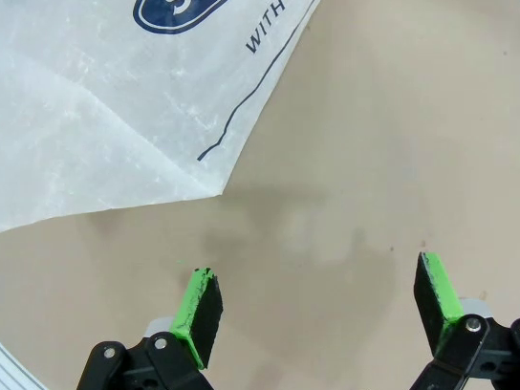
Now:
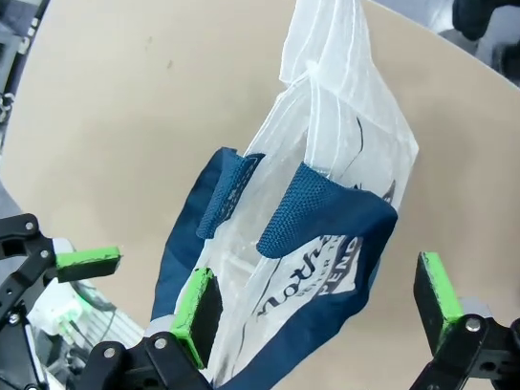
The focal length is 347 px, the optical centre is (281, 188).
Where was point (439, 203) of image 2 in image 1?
[380, 30]
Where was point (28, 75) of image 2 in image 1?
out of view
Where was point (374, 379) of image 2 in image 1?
[302, 347]
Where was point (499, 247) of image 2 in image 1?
[470, 99]
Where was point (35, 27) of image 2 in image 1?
out of view
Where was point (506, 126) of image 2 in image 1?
out of view
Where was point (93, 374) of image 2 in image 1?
on the gripper
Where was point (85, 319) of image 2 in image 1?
out of view
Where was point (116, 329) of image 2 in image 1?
out of view
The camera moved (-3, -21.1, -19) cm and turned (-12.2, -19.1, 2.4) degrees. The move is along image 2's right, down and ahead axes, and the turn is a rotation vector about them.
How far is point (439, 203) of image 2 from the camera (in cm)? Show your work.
Same point in image 1: (380, 30)
Lens distortion: too large to triangulate
Depth ~ 38.5 cm
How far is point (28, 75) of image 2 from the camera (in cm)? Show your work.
Same point in image 1: out of view, so can't triangulate
Depth ~ 53.4 cm
